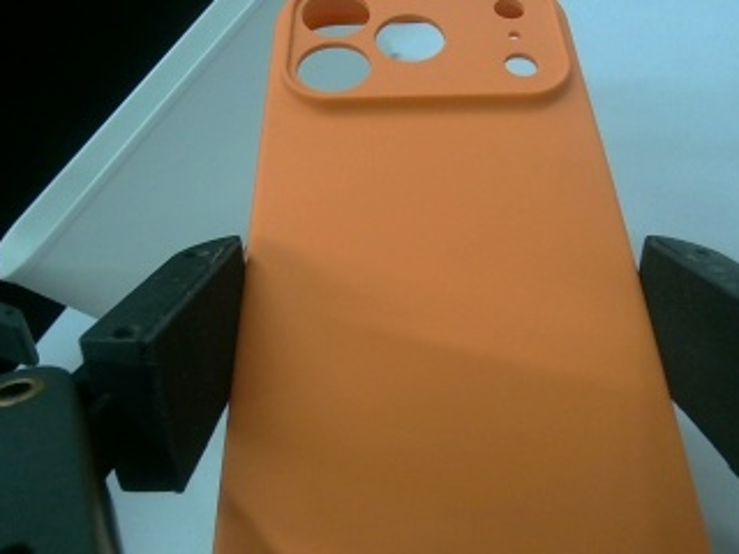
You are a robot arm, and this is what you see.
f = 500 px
The distance separating the surface at <135, 213> and the surface at <585, 273> is roughly 261mm.
The surface at <324, 393> appears at a camera distance of 80mm.
Measured from the camera, the surface at <463, 525> is 72mm away.
Looking through the camera, the surface at <135, 213> is about 284mm away.
The direct distance between the surface at <167, 370> and the surface at <324, 393> works out to 25mm.
The surface at <352, 241> is at a depth of 88mm.
The distance between the lens and the surface at <167, 370> is 65mm.
